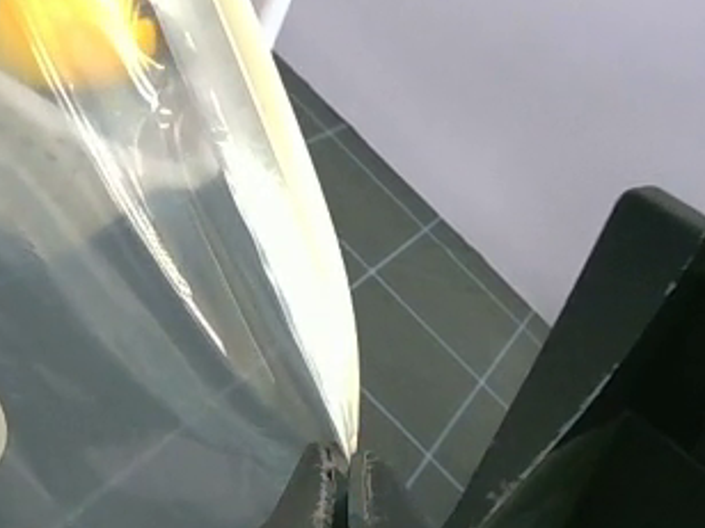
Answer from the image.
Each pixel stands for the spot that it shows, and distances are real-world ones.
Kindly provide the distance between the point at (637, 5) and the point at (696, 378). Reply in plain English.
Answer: 0.553 m or so.
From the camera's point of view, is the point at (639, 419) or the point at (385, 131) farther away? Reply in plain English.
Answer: Farther: the point at (385, 131)
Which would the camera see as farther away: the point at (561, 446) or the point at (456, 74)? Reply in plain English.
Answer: My answer is the point at (456, 74).
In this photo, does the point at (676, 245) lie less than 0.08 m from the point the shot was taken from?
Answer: no
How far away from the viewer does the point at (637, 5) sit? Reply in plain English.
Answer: The point at (637, 5) sits about 0.678 m away.
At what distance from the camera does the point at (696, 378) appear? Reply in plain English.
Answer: The point at (696, 378) sits about 0.186 m away.
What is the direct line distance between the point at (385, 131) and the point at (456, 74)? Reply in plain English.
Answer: It comes to 0.074 m.
